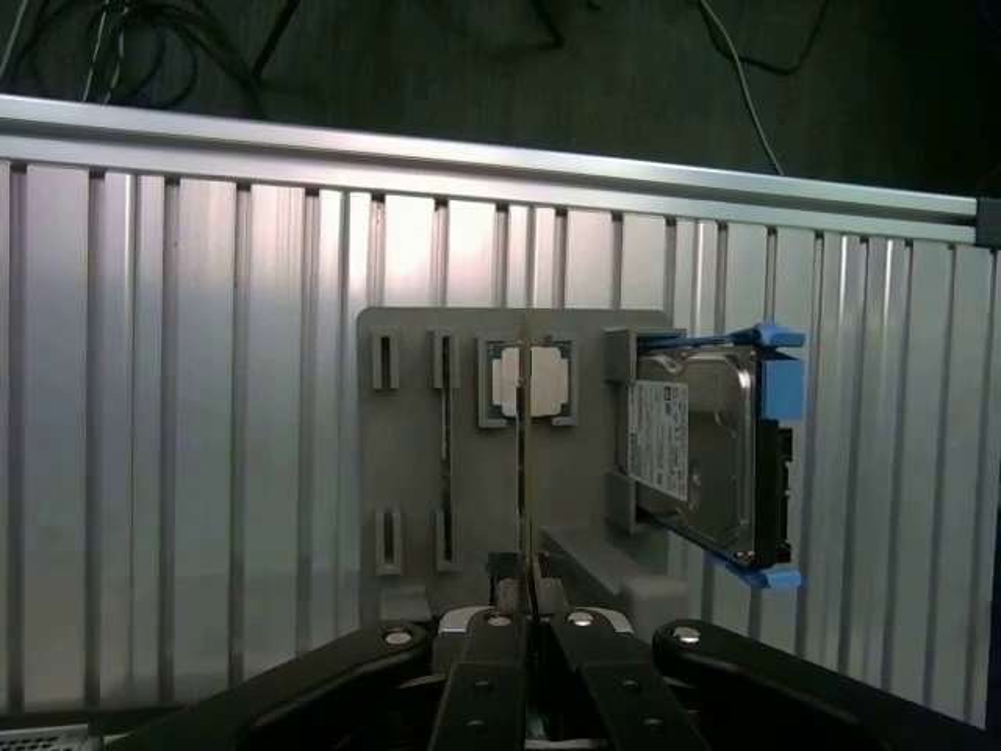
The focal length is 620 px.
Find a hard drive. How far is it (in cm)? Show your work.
Pixel: (707, 460)
Opposite edges: (708, 348), (708, 548)
Apparent size = 548 − 348 = 200 px
Real size ≈ 9.9 cm
Depth = focal length × real size / apparent size = 620 × 9.9 / 200 = 30.7 cm
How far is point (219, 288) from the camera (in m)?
0.369
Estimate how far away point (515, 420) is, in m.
0.374
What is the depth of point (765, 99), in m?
1.375
